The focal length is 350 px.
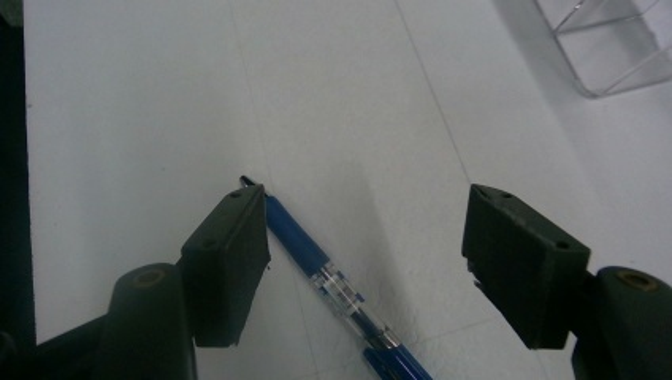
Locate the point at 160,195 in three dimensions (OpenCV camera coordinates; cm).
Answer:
(-8.1, 0.3, 16.0)

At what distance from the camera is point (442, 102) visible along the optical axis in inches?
7.07

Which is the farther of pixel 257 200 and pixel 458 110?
pixel 458 110

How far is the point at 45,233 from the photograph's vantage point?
15.3 cm

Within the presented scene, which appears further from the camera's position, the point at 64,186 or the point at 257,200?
the point at 64,186

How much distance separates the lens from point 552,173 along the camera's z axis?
0.562ft

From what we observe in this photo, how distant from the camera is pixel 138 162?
0.537ft

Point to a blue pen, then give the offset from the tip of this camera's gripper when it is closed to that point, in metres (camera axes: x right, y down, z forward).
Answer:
(333, 288), offset (-0.010, 0.034, 0.029)

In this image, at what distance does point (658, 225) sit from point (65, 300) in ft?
0.901

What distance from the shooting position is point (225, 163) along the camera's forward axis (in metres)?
0.166

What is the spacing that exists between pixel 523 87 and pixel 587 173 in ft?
0.179

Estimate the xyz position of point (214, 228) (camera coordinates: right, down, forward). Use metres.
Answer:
(-0.026, 0.009, 0.075)

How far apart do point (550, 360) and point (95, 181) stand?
0.722ft

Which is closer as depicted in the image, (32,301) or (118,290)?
(118,290)

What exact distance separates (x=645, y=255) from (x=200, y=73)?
23.6 cm

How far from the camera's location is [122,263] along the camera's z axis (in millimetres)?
151

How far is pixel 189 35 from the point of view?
0.605 feet

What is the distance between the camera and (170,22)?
0.610ft
